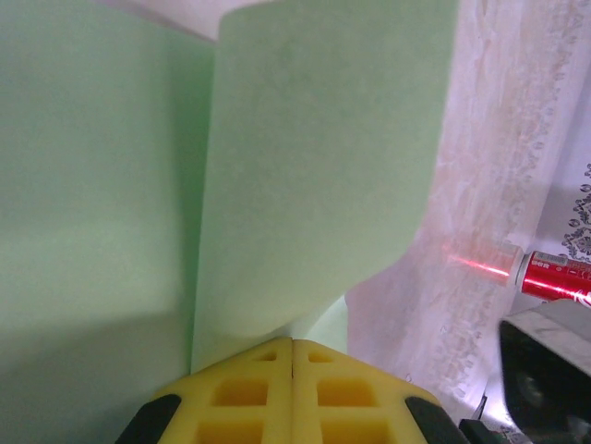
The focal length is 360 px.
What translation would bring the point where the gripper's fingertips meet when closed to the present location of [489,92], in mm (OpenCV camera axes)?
(100, -101, 87)

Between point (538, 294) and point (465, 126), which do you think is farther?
point (538, 294)

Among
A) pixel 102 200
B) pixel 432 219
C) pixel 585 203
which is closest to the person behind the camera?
pixel 102 200

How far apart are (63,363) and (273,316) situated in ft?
0.14

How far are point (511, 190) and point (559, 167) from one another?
0.42 m

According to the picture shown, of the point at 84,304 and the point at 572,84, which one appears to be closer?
the point at 84,304

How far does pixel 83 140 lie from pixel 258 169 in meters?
0.03

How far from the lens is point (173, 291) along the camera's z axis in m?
0.06

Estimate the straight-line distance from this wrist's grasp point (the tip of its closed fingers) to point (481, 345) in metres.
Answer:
0.41

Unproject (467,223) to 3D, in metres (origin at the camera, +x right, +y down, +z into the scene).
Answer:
(0.105, -0.001, 0.213)

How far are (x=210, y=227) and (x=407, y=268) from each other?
0.365 feet

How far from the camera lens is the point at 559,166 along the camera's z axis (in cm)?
61.2

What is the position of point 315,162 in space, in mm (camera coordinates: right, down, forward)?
(5, -13, 74)

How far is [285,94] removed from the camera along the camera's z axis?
0.07 metres

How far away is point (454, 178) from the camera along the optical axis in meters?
0.17

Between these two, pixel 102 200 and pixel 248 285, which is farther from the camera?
pixel 248 285

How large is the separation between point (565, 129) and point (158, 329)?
63.6 centimetres

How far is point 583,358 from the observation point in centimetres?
8.9

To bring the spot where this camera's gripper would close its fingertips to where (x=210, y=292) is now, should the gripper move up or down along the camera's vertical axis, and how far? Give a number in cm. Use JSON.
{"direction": "up", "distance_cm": 2.1}

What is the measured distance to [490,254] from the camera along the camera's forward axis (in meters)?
0.30

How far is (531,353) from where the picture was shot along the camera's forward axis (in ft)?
0.33

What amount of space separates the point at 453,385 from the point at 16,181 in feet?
1.25

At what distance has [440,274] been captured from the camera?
0.20m

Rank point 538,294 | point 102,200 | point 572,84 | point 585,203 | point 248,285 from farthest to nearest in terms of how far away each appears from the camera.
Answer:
1. point 585,203
2. point 538,294
3. point 572,84
4. point 248,285
5. point 102,200

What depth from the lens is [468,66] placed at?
0.484 feet

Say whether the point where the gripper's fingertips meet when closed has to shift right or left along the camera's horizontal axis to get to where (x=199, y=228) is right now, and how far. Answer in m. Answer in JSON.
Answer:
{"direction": "left", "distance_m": 0.017}

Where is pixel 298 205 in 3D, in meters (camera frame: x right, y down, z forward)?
(0.002, -0.004, 0.075)
